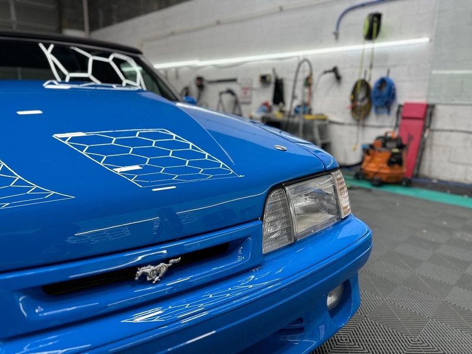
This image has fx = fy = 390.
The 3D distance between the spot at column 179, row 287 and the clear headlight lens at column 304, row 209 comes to fifty-two centimetres.
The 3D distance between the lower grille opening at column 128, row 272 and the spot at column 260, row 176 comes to fifty-one centimetres.
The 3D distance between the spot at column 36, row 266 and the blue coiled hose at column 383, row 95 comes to four hundred sixteen centimetres.
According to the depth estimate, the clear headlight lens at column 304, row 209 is one hundred forty centimetres from the camera.
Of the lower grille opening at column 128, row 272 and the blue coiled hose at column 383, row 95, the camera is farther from the blue coiled hose.
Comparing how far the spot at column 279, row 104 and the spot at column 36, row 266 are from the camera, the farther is the spot at column 279, row 104.
